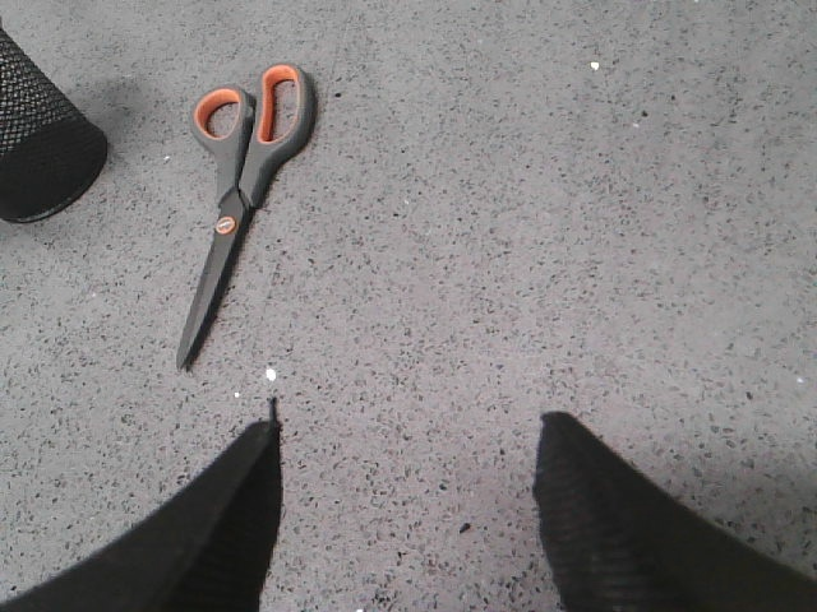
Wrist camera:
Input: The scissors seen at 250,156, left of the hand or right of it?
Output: Left for the scissors seen at 250,156.
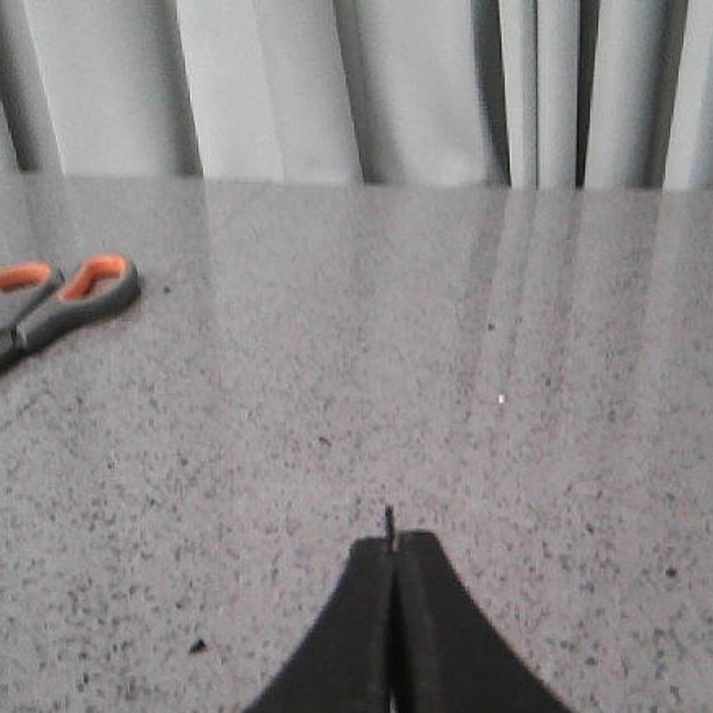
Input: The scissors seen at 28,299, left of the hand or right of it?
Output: Left for the scissors seen at 28,299.
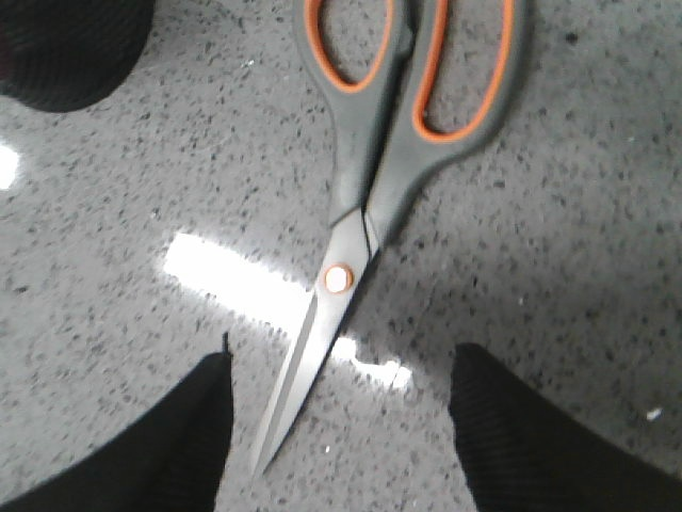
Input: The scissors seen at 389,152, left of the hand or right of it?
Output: Right for the scissors seen at 389,152.
